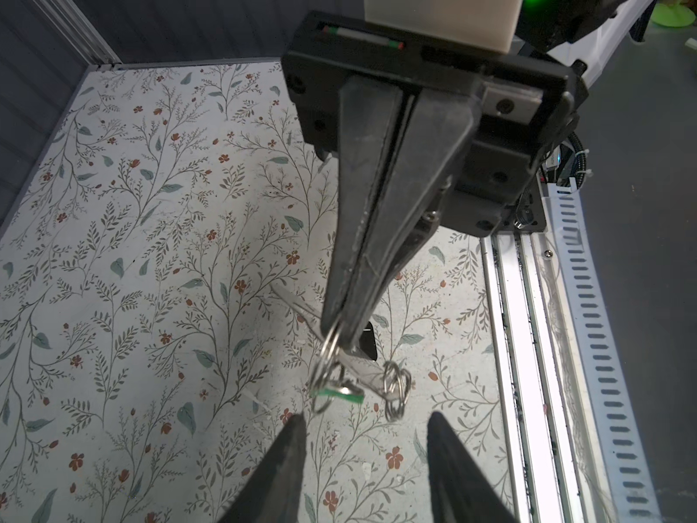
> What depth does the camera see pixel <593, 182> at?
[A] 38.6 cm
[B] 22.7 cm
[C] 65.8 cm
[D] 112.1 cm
[A] 38.6 cm
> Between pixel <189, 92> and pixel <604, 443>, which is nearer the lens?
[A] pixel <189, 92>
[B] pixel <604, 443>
[B] pixel <604, 443>
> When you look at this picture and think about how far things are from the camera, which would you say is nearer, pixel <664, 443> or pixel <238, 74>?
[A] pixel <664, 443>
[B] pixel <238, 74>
[A] pixel <664, 443>
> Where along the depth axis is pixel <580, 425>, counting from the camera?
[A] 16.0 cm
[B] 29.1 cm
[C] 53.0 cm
[B] 29.1 cm
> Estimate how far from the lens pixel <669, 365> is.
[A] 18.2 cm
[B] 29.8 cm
[B] 29.8 cm
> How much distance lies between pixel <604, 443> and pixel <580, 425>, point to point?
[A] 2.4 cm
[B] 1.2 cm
[A] 2.4 cm
